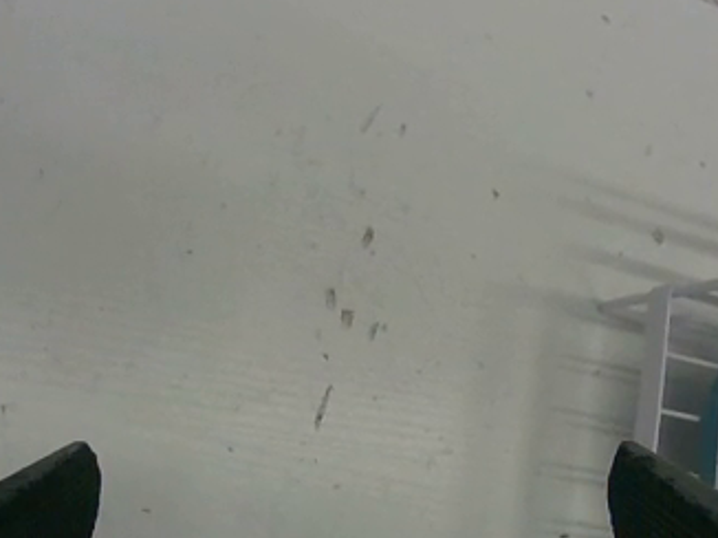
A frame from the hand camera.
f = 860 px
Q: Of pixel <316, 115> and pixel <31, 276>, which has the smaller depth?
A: pixel <31, 276>
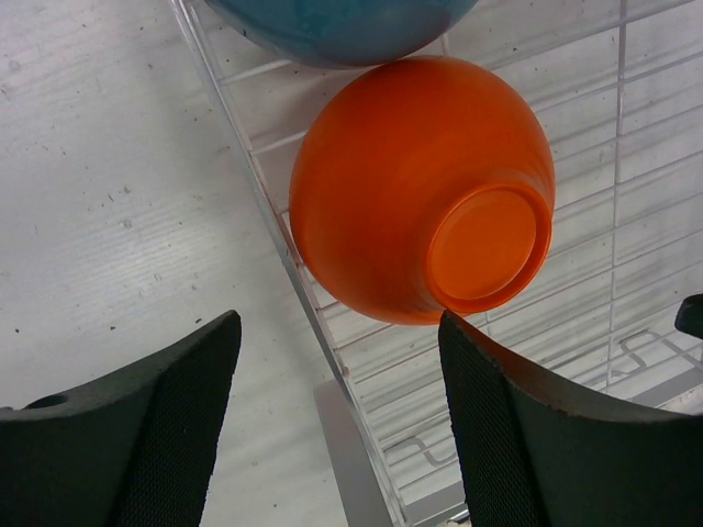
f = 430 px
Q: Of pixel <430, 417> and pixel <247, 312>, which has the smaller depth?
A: pixel <247, 312>
